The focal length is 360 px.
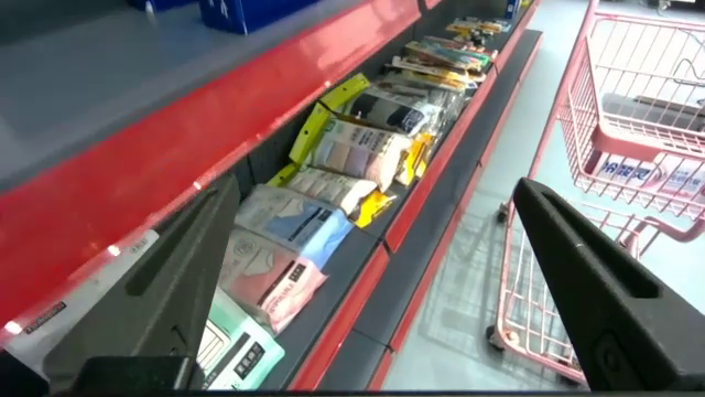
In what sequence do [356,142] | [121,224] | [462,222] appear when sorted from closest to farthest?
1. [121,224]
2. [356,142]
3. [462,222]

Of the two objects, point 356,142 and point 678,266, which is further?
point 678,266

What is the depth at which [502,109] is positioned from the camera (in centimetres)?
161.2

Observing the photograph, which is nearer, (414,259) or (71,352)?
(71,352)

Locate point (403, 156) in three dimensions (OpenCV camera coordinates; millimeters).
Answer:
(101, -96, 741)

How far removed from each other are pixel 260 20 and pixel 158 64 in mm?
71

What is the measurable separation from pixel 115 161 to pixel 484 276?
119.5cm

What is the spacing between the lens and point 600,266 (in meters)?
0.09

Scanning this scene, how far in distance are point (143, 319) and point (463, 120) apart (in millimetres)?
962

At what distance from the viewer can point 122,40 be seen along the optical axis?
226 millimetres

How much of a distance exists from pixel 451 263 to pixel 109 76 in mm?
1160

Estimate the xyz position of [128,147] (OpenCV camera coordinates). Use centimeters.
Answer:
(-9.6, -2.4, 15.3)

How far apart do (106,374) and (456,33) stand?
59.90 inches

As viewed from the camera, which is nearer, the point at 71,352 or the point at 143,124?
the point at 71,352

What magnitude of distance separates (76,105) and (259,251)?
1.414ft

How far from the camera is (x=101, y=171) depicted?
0.15 metres

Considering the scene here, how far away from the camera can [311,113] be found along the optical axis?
0.82m

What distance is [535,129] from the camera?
1.75 m

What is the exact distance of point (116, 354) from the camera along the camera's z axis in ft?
0.22

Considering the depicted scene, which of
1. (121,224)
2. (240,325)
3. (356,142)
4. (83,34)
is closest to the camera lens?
(121,224)

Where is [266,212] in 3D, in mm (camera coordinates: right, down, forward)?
(-155, 16, 644)

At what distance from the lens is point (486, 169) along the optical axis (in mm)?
1544

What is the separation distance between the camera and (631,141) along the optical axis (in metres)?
0.50
